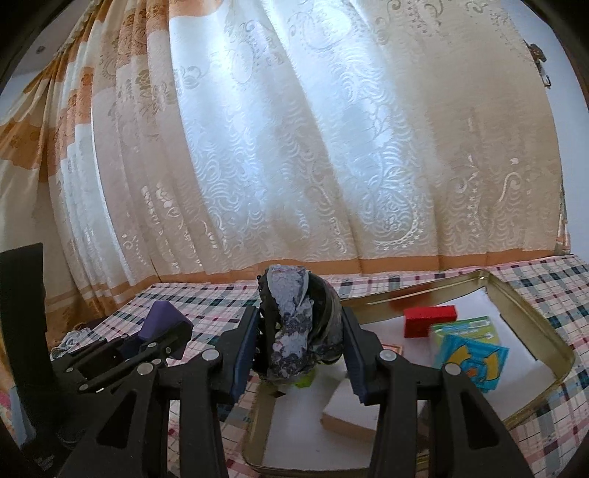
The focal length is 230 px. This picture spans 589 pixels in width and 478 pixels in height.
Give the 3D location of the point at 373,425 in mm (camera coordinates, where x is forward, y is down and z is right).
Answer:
(124, 127, 57)

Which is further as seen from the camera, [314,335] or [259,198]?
[259,198]

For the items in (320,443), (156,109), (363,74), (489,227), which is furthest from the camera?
(156,109)

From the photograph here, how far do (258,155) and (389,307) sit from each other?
13.96 inches

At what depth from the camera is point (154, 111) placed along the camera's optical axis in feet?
1.191

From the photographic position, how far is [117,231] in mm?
549

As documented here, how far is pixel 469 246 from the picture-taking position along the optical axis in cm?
31.5

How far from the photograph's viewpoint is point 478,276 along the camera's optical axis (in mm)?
233

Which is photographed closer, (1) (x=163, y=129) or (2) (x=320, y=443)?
(2) (x=320, y=443)

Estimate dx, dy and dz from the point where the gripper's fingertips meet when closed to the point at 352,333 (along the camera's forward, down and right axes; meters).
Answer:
(-0.038, -0.002, 0.022)

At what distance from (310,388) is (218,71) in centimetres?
57.1

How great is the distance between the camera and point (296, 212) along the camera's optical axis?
1.320ft

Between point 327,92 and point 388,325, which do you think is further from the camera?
point 327,92

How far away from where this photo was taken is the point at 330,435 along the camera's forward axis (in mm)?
145

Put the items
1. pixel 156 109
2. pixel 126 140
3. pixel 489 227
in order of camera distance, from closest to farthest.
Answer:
1. pixel 489 227
2. pixel 156 109
3. pixel 126 140

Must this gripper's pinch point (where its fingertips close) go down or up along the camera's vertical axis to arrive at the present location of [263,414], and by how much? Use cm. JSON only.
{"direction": "down", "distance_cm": 10.2}

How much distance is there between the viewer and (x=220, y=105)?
37.1 centimetres

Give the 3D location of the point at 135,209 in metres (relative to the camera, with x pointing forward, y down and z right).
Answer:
(0.531, -0.129, -0.474)

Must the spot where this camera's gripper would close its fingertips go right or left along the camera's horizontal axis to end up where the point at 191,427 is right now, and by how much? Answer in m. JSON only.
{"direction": "left", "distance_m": 0.029}

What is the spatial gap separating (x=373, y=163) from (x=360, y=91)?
0.386 ft

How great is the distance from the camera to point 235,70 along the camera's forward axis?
1.120 feet

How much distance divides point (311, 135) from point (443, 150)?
0.699 feet

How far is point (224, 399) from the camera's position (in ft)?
0.203

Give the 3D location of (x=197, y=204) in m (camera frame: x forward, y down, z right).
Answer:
(0.443, -0.104, -0.211)

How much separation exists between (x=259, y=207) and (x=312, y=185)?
0.472 feet

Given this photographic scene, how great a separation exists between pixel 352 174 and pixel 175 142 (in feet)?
1.219

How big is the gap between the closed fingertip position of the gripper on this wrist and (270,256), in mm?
362
